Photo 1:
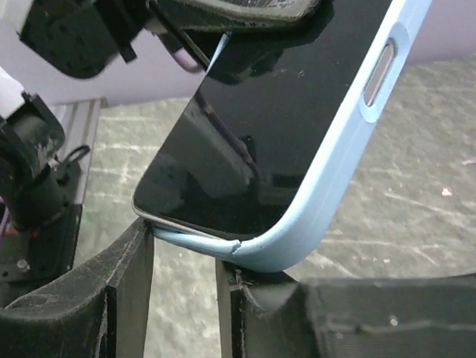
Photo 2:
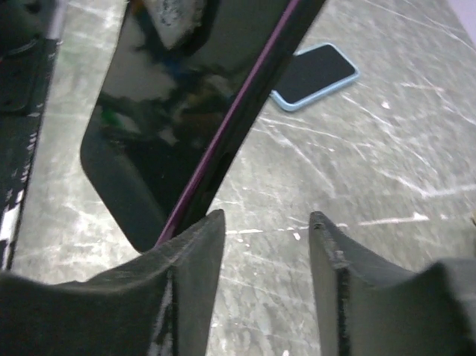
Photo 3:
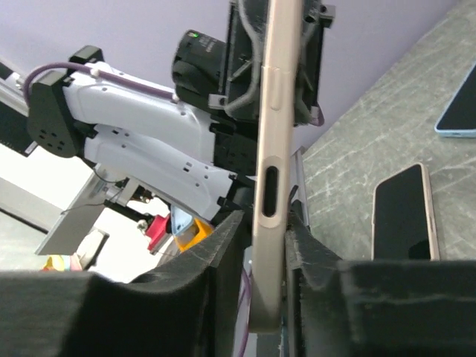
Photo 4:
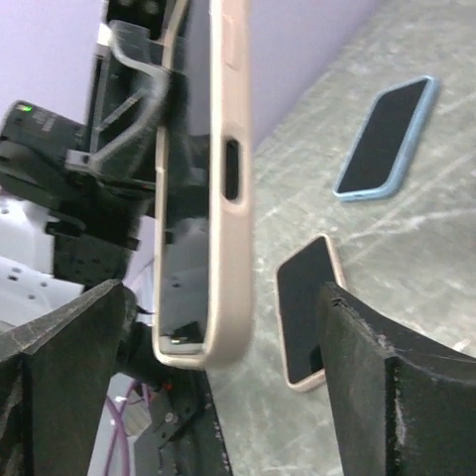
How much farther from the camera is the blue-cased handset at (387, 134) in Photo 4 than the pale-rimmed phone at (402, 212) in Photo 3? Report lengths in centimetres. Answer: 7.9
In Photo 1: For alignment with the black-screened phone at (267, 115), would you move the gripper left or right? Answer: right
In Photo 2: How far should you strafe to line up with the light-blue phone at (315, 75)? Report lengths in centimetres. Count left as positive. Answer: -5.6
